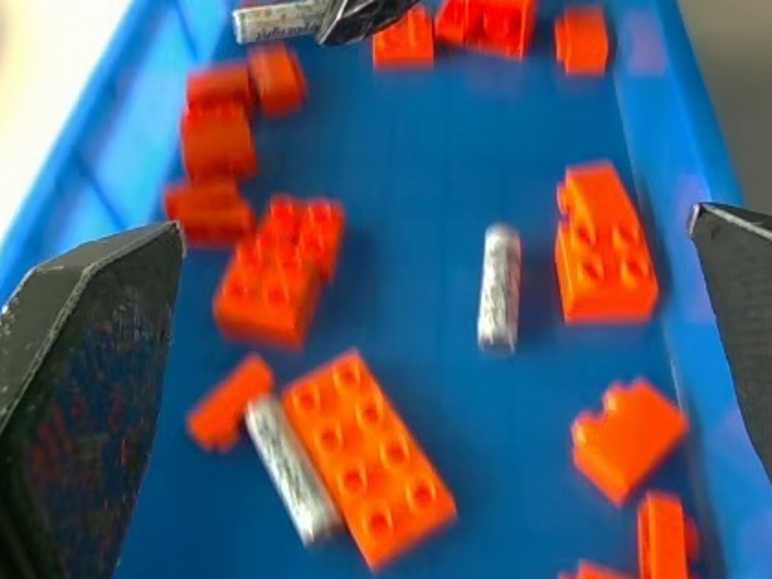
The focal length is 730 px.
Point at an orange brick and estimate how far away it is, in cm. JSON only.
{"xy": [386, 489], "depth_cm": 21.6}
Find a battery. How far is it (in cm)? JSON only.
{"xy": [309, 506], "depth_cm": 21.3}
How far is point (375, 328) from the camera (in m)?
0.264
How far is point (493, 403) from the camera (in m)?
0.241
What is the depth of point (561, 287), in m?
0.266
